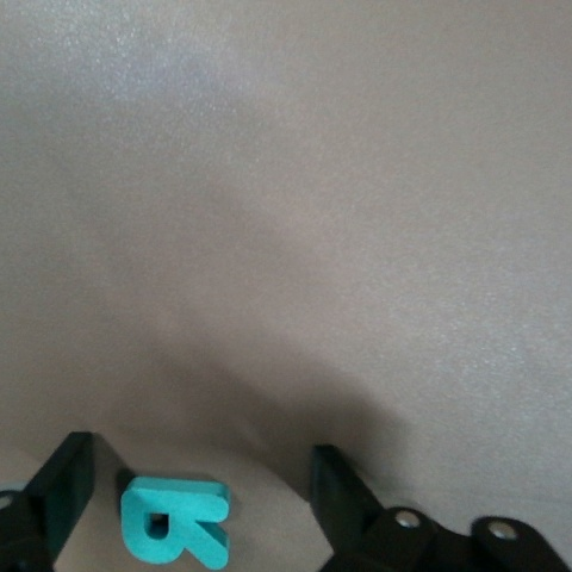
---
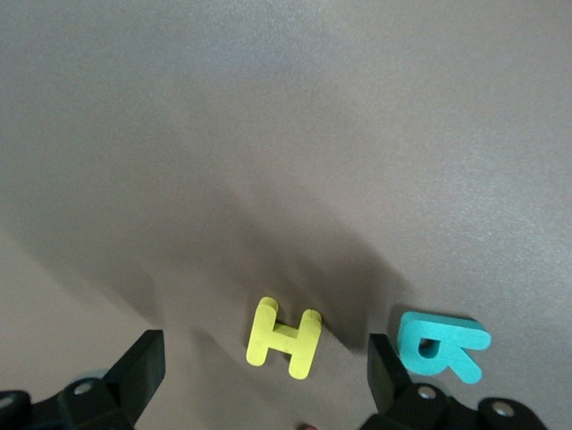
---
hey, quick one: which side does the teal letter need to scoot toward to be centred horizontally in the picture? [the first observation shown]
right

